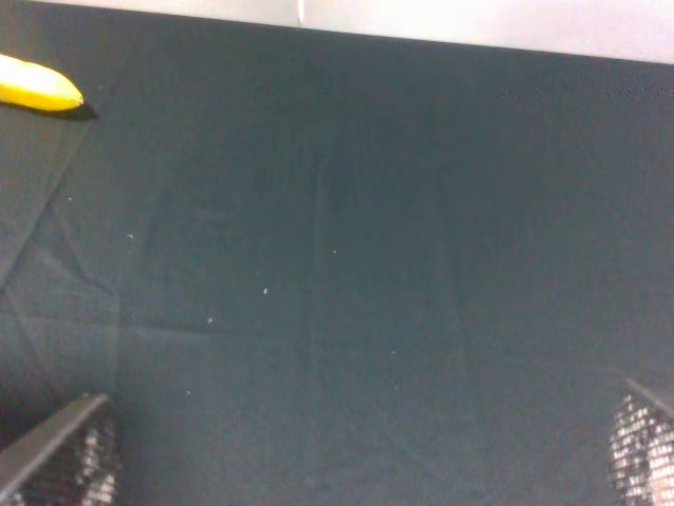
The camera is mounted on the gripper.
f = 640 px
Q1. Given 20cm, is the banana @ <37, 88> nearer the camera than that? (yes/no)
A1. no

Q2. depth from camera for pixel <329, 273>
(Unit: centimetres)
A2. around 45.8cm

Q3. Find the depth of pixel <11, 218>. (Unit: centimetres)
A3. around 46.5cm

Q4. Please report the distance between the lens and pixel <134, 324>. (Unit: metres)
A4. around 0.419m

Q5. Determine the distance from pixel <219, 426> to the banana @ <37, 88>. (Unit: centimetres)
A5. around 33.0cm

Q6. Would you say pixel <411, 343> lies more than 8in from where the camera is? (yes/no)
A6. yes

